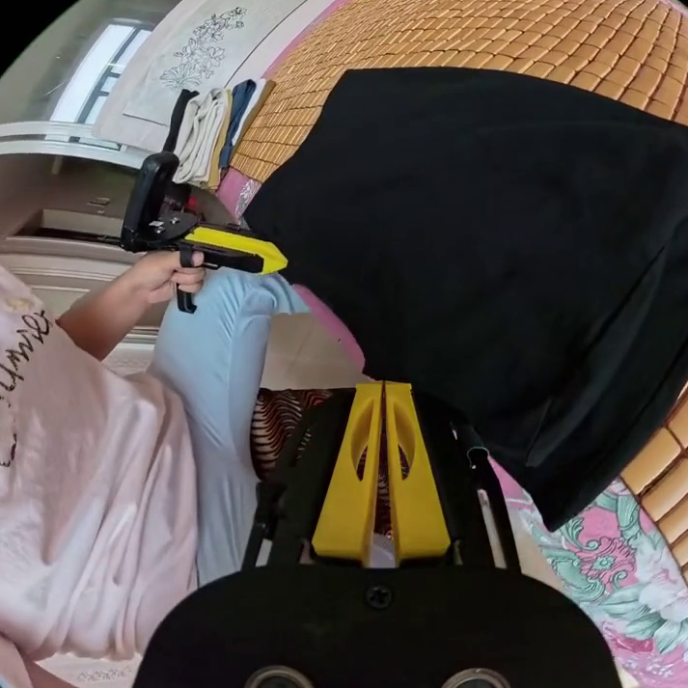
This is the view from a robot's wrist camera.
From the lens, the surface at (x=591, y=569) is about 3.0 in away.
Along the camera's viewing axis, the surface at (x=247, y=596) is 1.5 in out.
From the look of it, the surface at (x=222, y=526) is 7.8 in from the camera.
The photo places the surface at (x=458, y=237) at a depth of 6.3 in.
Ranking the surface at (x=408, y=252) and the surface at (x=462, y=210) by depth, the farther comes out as the surface at (x=408, y=252).
